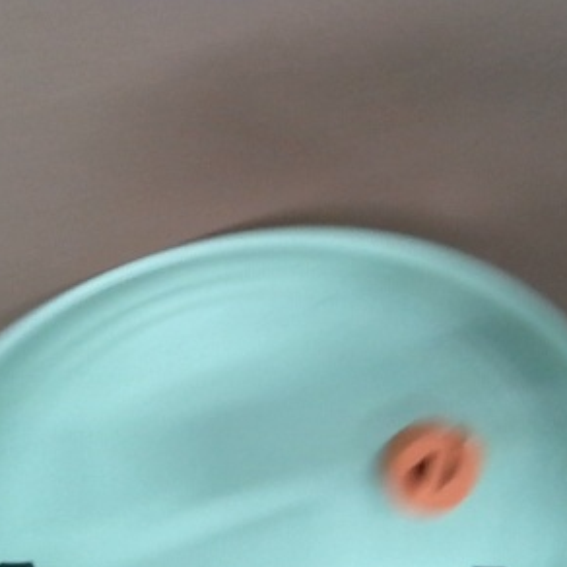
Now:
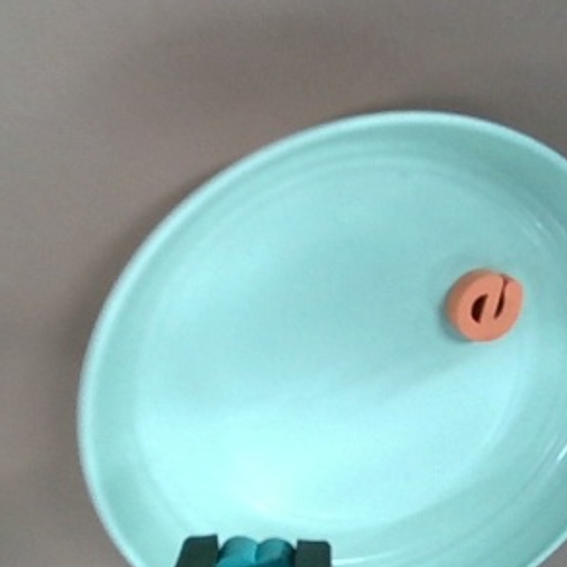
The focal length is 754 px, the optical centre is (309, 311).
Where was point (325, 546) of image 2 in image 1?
on the gripper
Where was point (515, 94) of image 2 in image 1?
[486, 210]
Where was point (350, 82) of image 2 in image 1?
[269, 180]
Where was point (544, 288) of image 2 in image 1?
[512, 454]
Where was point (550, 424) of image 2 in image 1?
out of view
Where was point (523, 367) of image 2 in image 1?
[480, 547]
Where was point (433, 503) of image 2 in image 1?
out of view
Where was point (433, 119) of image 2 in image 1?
[357, 241]
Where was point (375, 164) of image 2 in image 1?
[294, 284]
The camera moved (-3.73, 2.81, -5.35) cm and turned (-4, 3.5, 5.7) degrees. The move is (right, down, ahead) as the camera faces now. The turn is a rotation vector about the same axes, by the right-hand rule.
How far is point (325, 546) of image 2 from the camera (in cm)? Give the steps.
Match in image 1: it moves with the camera, so can't triangulate
Depth ≈ 15.1 cm
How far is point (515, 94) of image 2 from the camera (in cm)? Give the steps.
Match in image 1: (486, 210)
Lens distortion: small
Without the rotation = (486, 210) rotated by (4, -3.5, -5.7) degrees = (427, 143)
Shift in x = 427 - 515 = -88 px
Pixels from centre = 427 - 309 = 118 px
Depth = (focal length · move right - pixels from centre · move ahead) / shift = (754 · (-3.73) - 118 · (-5.35)) / (-88) = (-2812.42 - (-631.3)) / (-88) = -2181.12 / (-88) = 24.8 cm
